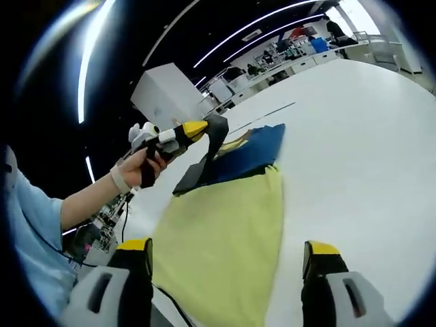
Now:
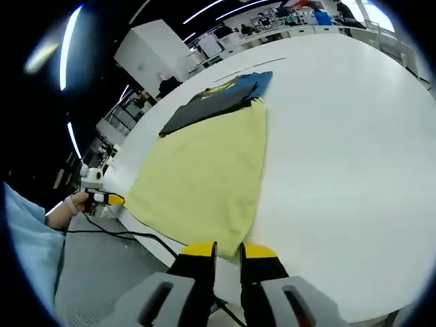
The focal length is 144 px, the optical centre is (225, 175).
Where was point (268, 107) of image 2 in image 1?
[284, 174]
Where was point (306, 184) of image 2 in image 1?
hidden
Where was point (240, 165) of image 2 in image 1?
[254, 251]
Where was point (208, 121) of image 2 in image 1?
[222, 186]
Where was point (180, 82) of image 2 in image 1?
hidden
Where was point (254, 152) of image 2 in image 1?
[269, 236]
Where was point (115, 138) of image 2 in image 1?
hidden
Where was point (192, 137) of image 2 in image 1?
[206, 205]
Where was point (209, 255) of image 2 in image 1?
on the gripper
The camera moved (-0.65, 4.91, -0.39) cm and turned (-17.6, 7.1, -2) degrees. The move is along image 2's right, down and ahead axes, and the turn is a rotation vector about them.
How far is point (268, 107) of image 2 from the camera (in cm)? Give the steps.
Same point in image 1: (284, 174)
Lens distortion: too large to triangulate
Depth ≈ 20.8 cm
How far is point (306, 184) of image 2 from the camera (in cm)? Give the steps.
Same point in image 1: hidden, so can't triangulate
Depth ≈ 11.6 cm
